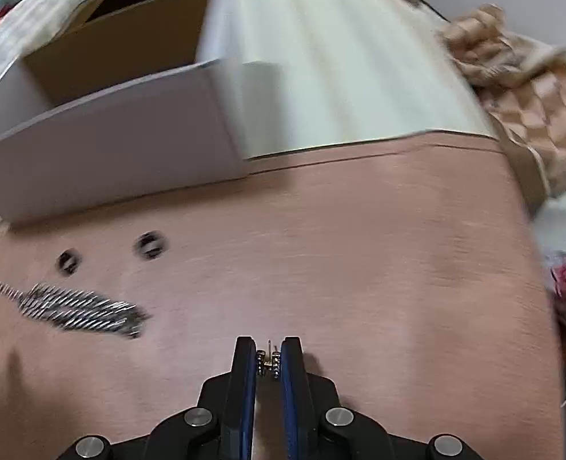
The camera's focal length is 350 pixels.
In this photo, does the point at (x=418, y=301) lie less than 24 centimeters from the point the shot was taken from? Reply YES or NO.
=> YES.
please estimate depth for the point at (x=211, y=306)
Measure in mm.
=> Close to 148 millimeters.
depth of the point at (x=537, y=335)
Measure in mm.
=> Somewhere near 122 millimeters.
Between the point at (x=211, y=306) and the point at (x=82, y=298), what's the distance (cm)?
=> Straight line: 7.2 centimeters.
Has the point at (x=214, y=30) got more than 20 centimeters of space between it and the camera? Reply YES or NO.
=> NO.
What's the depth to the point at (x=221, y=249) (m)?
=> 0.162 meters from the camera.
